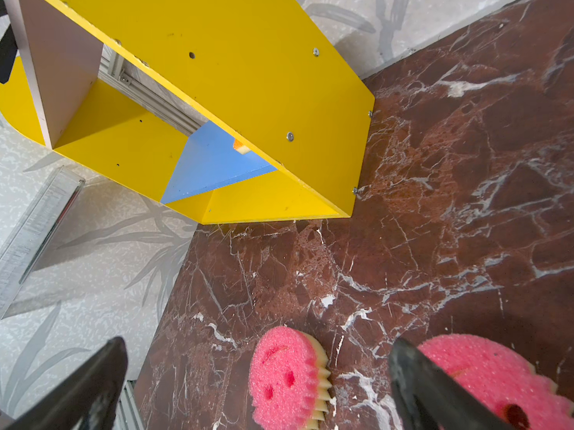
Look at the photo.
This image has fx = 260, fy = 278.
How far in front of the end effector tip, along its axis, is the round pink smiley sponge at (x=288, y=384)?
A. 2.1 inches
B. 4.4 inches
B

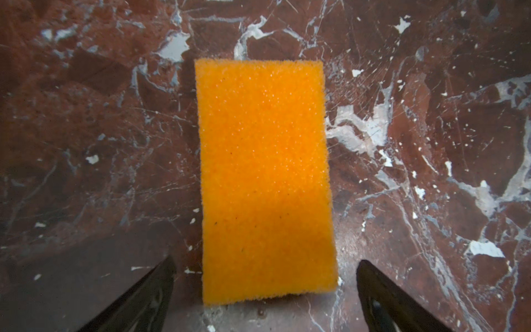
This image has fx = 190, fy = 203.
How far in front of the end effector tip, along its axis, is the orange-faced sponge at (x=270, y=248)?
0.2 inches.

